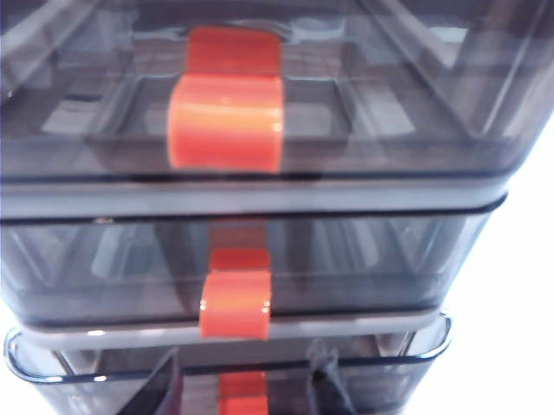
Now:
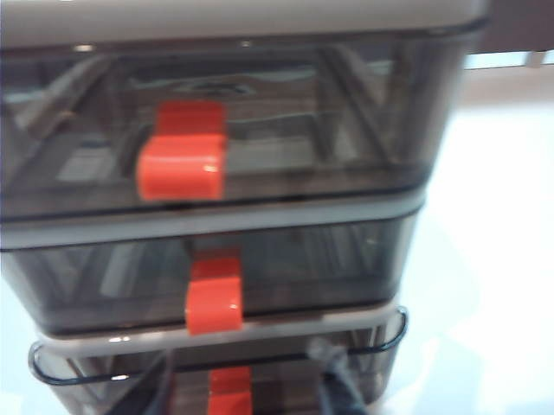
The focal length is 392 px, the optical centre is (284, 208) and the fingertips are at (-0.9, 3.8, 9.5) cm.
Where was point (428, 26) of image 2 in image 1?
out of view
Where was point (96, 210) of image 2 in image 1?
[94, 175]
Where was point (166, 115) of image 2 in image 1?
[200, 46]
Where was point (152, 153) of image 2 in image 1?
[186, 99]
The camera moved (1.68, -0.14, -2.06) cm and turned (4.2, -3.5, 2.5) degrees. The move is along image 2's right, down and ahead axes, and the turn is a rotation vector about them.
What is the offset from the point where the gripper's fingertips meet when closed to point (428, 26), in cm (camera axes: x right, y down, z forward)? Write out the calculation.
Same point in image 1: out of view, so can't triangulate
Estimated depth ~ 8.8 cm
Right of the camera = (x - centre x) * depth / focal length = (428 - 284) * 8.8 / 392 = 3.2 cm
Down from the camera = (y - centre y) * depth / focal length = (26 - 208) * 8.8 / 392 = -4.1 cm
From the fingertips = (right, down, depth) - fingertips = (3.2, -4.1, 8.8) - (-0.9, 3.8, 9.5) = (4.1, -7.9, -0.7) cm
If I closed now, would that point be between the fingertips? no
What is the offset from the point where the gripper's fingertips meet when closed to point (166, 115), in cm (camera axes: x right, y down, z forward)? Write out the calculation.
Same point in image 1: (200, 46)
Lens distortion: small
Corrected for the turn = (200, 46) rotated by (-4.2, 3.5, -2.5) degrees = (221, 83)
Disparity in x = 221 - 166 = 55 px
Pixels from centre = 221 - 284 = -63 px
Depth = (focal length * move right - pixels from centre * move ahead) / disparity = (392 * 1.68 - (-63) * (-2.06)) / 55 = (658.56 - 129.78) / 55 = 528.78 / 55 = 9.6 cm
Right of the camera = (x - centre x) * depth / focal length = (166 - 284) * 9.6 / 392 = -2.9 cm
Down from the camera = (y - centre y) * depth / focal length = (115 - 208) * 9.6 / 392 = -2.3 cm
From the fingertips = (right, down, depth) - fingertips = (-2.9, -2.3, 9.6) - (-0.9, 3.8, 9.5) = (-2.0, -6.1, 0.1) cm
If I closed now, would that point be between the fingertips? no
